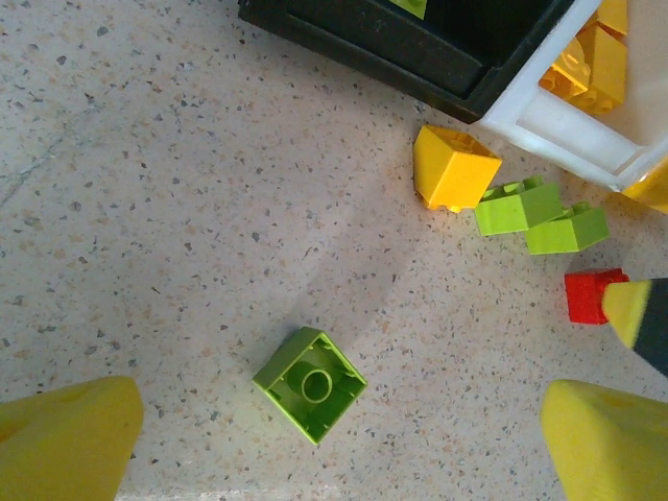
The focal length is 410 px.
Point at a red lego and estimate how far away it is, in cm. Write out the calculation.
Pixel: (595, 295)
Edge pixels: (595, 270), (600, 325)
Apparent size = sqrt((600 - 595)^2 + (325 - 270)^2) = 55 px
True size: about 3.4 cm
Distance from the camera = focal length * true size / apparent size = 410 * 3.4 / 55 = 25.3 cm
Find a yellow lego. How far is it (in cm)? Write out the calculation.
Pixel: (454, 167)
Edge pixels: (413, 153), (485, 189)
Apparent size = sqrt((485 - 413)^2 + (189 - 153)^2) = 80 px
True size: about 4.1 cm
Distance from the camera = focal length * true size / apparent size = 410 * 4.1 / 80 = 21.0 cm
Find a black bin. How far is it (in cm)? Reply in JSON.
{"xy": [365, 37], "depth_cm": 16.3}
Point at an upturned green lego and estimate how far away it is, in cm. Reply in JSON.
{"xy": [310, 384], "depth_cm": 16.7}
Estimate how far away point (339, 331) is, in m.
0.189
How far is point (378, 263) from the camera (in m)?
0.201
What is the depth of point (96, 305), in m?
0.146
